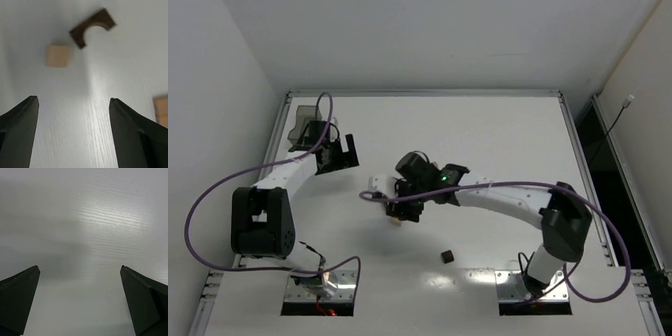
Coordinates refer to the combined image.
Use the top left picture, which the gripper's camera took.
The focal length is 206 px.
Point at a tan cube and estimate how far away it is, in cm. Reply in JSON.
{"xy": [57, 56], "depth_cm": 28.3}
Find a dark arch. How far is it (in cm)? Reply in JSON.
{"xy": [88, 22], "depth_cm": 28.8}
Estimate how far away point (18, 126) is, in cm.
10.2
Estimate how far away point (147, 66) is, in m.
0.32
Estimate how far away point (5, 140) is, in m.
0.08
